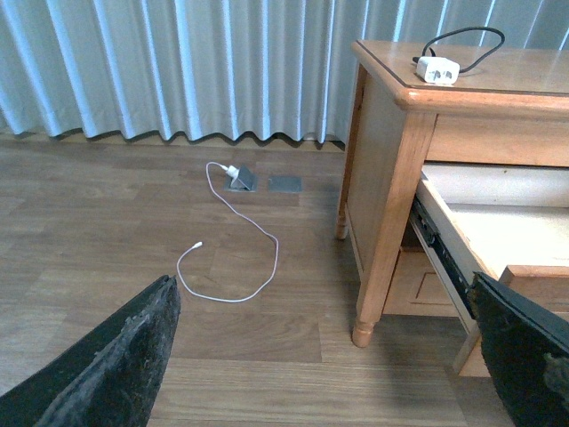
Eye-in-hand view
How much approach distance remains between the fingertips and the charger @ x=437, y=70 (cm)? 37.2 cm.
Find the gripper-frame vertical offset from the pointing axis to the charger @ x=437, y=70. In cm, please. Up 1.2 cm.
Which way is the charger @ x=437, y=70 from the gripper, left or right? Right.
